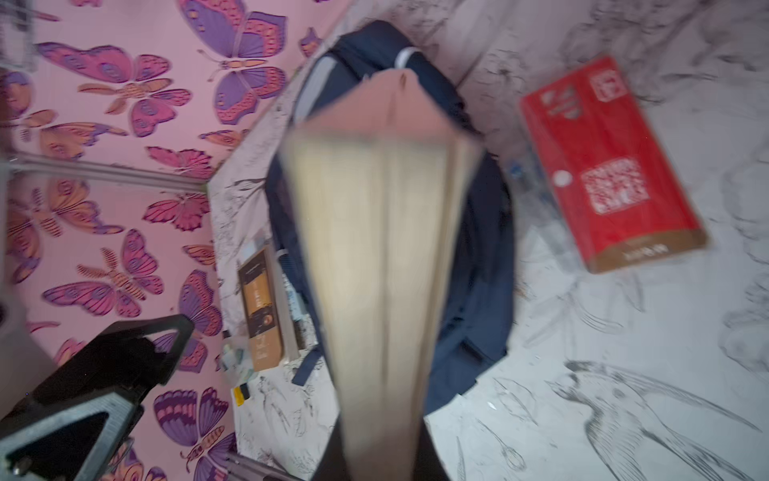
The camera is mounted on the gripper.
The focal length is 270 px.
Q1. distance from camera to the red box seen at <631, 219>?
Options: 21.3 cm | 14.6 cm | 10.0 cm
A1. 21.3 cm

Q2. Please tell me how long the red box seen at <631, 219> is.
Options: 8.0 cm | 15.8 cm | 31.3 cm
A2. 15.8 cm

